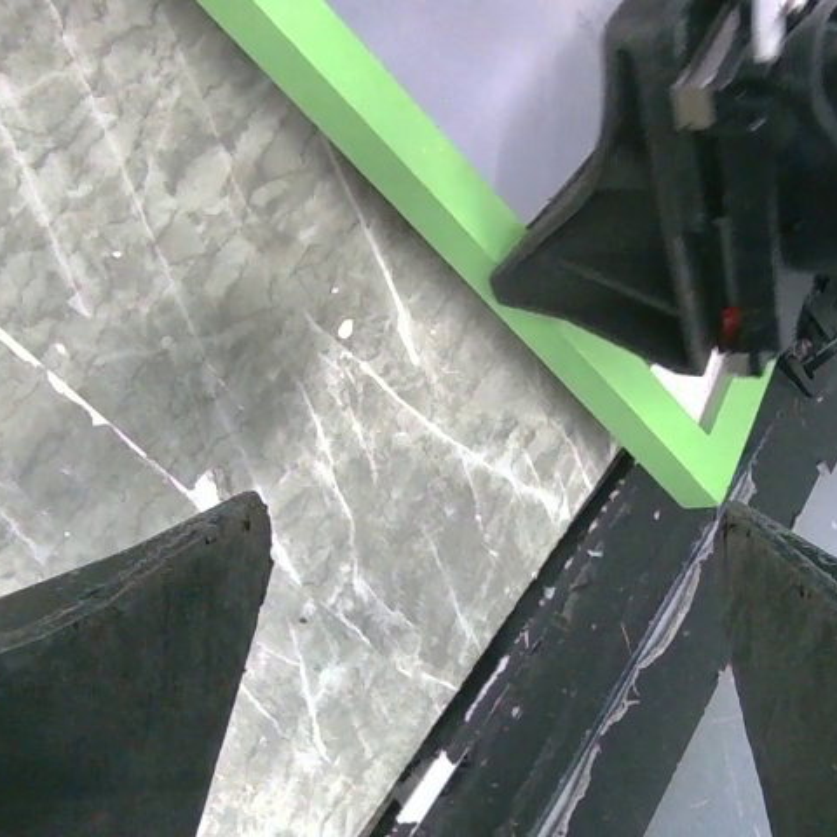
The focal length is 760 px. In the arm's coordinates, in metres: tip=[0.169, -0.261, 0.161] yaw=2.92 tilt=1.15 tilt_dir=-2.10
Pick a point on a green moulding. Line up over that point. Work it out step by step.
Green moulding: pixel (290, 34)
Where the gripper would land: (270, 526)
Gap right in the picture ≈ -0.026 m, after correcting for the viewing angle (in raw pixels, the point is right of the landing spot)
Gap up in the picture ≈ 0.143 m
Picture right, in the arm's axes = (cos(yaw), sin(yaw)) = (cos(2.92), sin(2.92)) = (-0.976, 0.220)
Picture up, in the arm's axes = (-sin(yaw), cos(yaw)) = (-0.220, -0.976)
Move = gap right · picture right + gap up · picture up = -0.026 · (-0.976, 0.220) + 0.143 · (-0.220, -0.976) = (-0.006, -0.145) m
Target = tip + move = (0.169, -0.261) + (-0.006, -0.145) = (0.163, -0.406) m
Length of the move = √((-0.006)² + (-0.145)²) = 0.145 m
Lined up to begin with (within 0.02 m)? 0.145 ≥ 0.02, so no
